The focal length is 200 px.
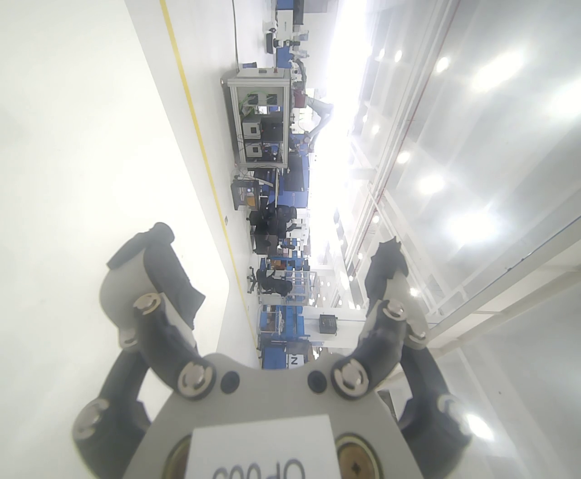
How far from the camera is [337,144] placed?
758.5 centimetres

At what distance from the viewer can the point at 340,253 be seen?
816.5cm

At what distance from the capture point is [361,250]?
821.6cm

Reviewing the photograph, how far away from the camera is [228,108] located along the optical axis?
3021 mm

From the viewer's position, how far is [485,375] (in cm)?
448.5

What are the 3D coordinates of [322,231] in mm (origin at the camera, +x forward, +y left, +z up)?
(7820, -1688, 268)

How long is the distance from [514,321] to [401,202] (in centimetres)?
378.4

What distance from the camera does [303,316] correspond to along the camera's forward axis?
7.34 m

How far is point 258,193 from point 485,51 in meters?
5.74

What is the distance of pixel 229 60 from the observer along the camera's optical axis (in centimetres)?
301.2

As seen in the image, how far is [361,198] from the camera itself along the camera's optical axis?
7842mm

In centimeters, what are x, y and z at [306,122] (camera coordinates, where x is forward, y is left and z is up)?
(410.8, -55.2, 234.2)

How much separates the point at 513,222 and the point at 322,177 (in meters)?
4.99

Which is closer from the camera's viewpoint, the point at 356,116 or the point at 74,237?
the point at 74,237

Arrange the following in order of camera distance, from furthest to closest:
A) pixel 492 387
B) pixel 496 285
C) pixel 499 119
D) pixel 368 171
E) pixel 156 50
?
1. pixel 368 171
2. pixel 492 387
3. pixel 499 119
4. pixel 496 285
5. pixel 156 50

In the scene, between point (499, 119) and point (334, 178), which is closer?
point (499, 119)

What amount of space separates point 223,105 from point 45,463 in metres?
3.35

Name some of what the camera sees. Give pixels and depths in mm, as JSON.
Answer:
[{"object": "aluminium-framed equipment rack", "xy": [258, 104], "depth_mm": 2939}]
